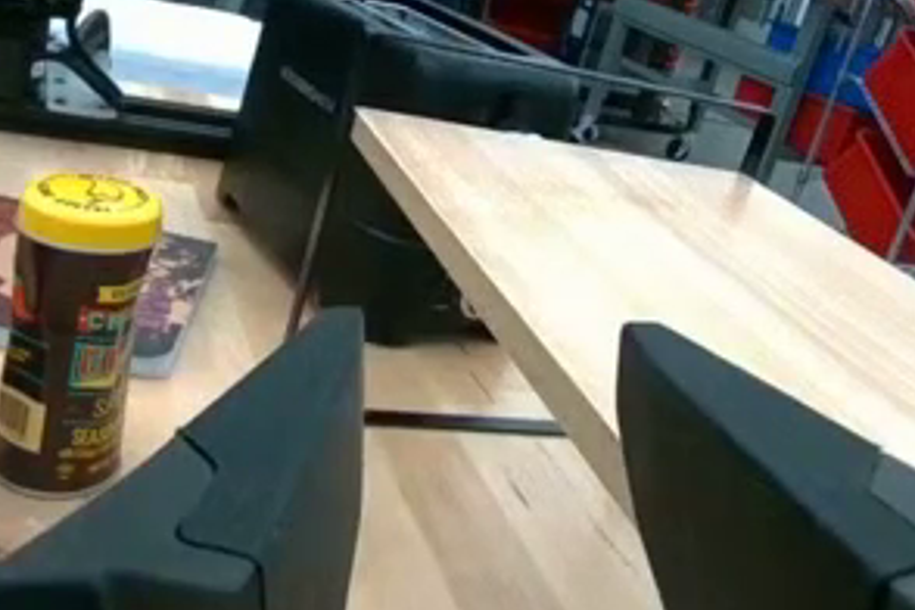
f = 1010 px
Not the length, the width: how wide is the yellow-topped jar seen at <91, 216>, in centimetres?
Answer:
~4.1 centimetres.
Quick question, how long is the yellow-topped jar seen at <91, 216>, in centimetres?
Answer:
~11.7 centimetres.
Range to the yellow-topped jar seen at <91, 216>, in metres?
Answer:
~0.335 metres.
